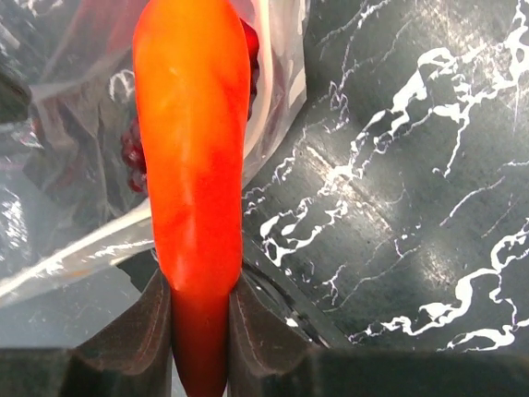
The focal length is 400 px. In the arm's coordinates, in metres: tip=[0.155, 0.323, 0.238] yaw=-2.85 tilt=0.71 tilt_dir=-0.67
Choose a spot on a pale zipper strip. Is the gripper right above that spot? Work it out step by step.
Pale zipper strip: at (73, 251)
Spot straight below the gripper: (316, 175)
Offset right in the picture ≈ -0.077 m
Offset up in the picture ≈ -0.008 m
Picture right, in the arm's axes = (cos(yaw), sin(yaw)) = (cos(-2.85), sin(-2.85)) = (-0.958, -0.287)
Picture up, in the arm's axes = (-sin(yaw), cos(yaw)) = (0.287, -0.958)
Move = offset right × picture right + offset up × picture up = -0.077 × (-0.958, -0.287) + (-0.008) × (0.287, -0.958) = (0.071, 0.030) m
Goal = tip + move = (0.155, 0.323) + (0.071, 0.030) = (0.226, 0.353) m
Distance to move = √(0.071² + 0.030²) = 0.077 m
Lined up (within 0.02 m)? 0.077 ≥ 0.02, so no
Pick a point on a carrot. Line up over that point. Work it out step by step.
Carrot: at (194, 157)
Spot straight below the gripper: (316, 175)
Offset right in the picture ≈ 0.004 m
Offset up in the picture ≈ 0.046 m
Picture right, in the arm's axes = (cos(yaw), sin(yaw)) = (cos(-2.85), sin(-2.85)) = (-0.958, -0.287)
Picture up, in the arm's axes = (-sin(yaw), cos(yaw)) = (0.287, -0.958)
Move = offset right × picture right + offset up × picture up = 0.004 × (-0.958, -0.287) + 0.046 × (0.287, -0.958) = (0.009, -0.045) m
Goal = tip + move = (0.155, 0.323) + (0.009, -0.045) = (0.164, 0.278) m
Distance to move = √(0.009² + (-0.045)²) = 0.046 m
Lined up before moving (within 0.02 m)? 0.046 ≥ 0.02, so no
